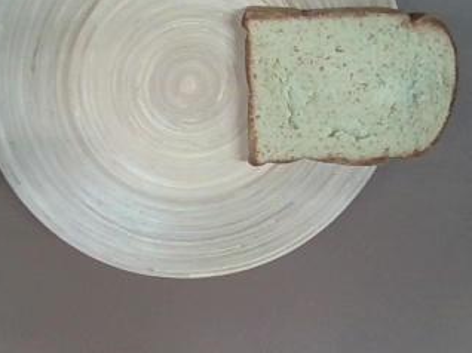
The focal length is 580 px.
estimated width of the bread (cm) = 14.1
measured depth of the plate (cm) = 43.1
